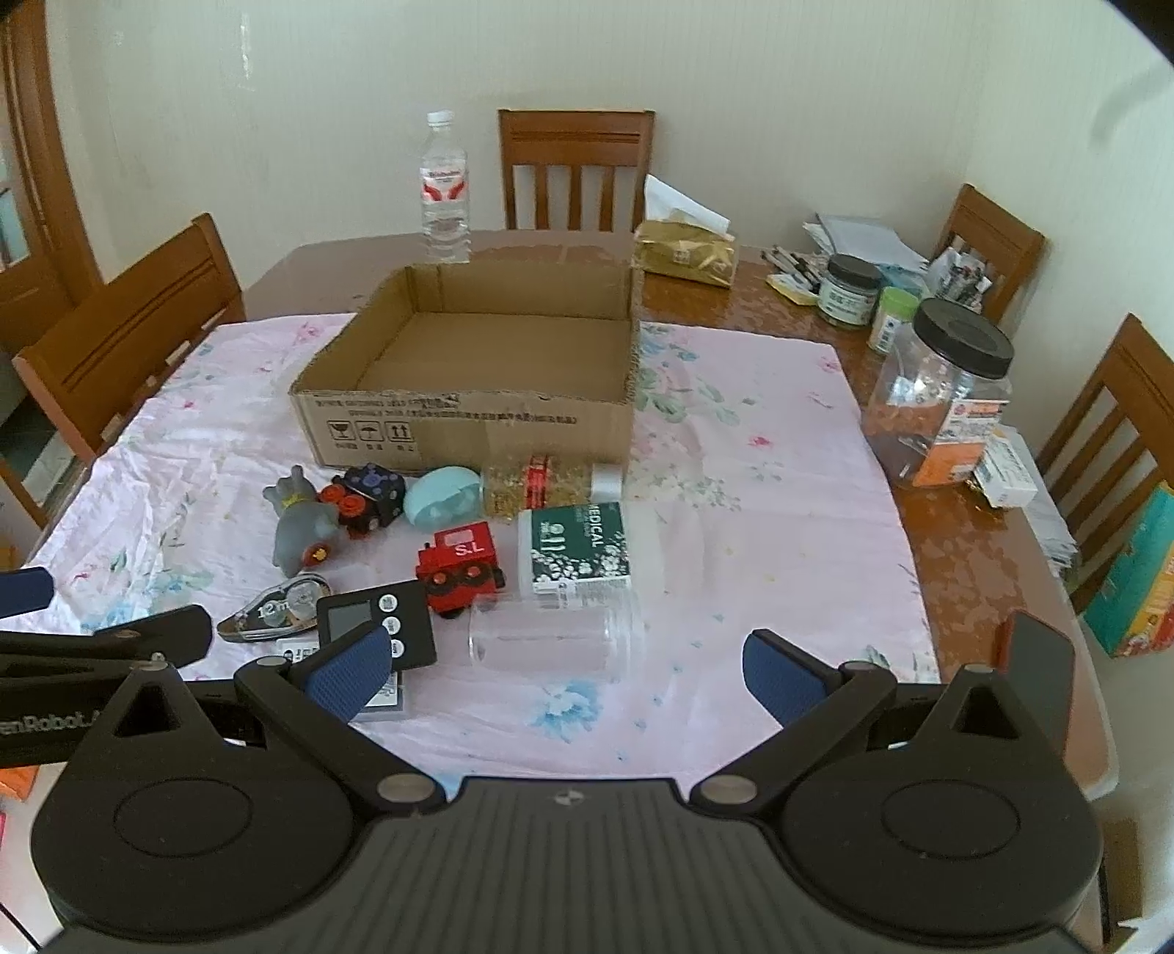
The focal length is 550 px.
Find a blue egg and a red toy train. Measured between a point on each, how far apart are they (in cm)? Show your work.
Blue egg: at (446, 498), depth ≈ 36.6 cm
Red toy train: at (458, 568), depth ≈ 32.3 cm
Gap across the image ≈ 4.6 cm
Depth gap = 36.6 − 32.3 = 4.3 cm
Straight-line distance = √(gap across the image² + depth gap²) = √(4.6² + 4.3²) = 6.3 cm
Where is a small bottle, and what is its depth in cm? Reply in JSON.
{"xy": [442, 164], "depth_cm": 56.1}
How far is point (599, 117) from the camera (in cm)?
109.8
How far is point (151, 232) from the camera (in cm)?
132.3
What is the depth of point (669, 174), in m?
1.236
